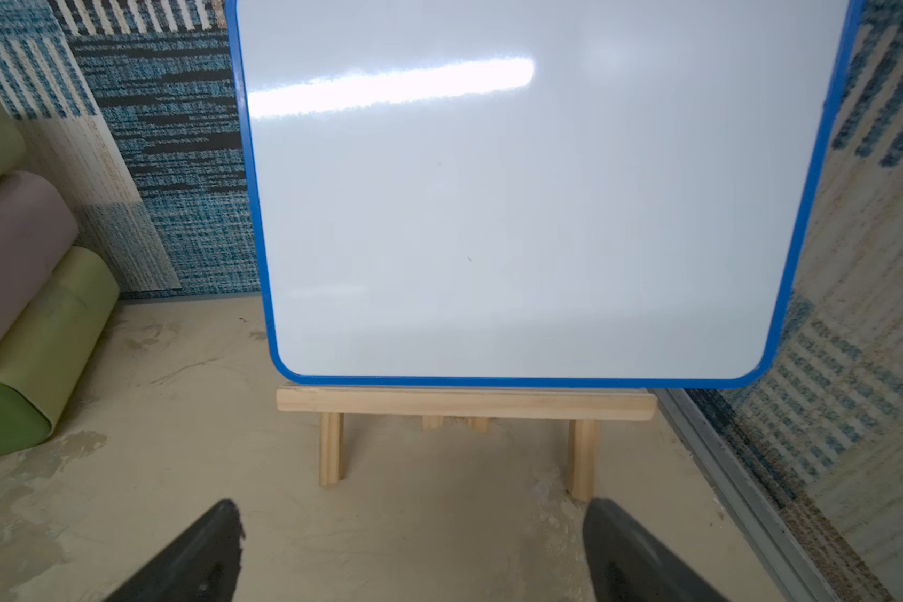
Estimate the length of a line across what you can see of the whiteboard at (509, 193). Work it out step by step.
Actual size ≈ 29.9 cm
Opposite edges: (249, 193), (814, 193)
Size in the image = 814 − 249 = 565 px
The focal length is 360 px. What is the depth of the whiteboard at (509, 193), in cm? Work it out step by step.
Distance = focal length × actual size ÷ size in the image = 360 × 29.9 ÷ 565 = 19.1 cm
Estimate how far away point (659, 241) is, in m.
0.195
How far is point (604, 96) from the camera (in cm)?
17.8
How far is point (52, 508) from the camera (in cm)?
26.5
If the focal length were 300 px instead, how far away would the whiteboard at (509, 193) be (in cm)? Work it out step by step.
Distance = focal length × actual size ÷ size in the image = 300 × 29.9 ÷ 565 = 15.9 cm
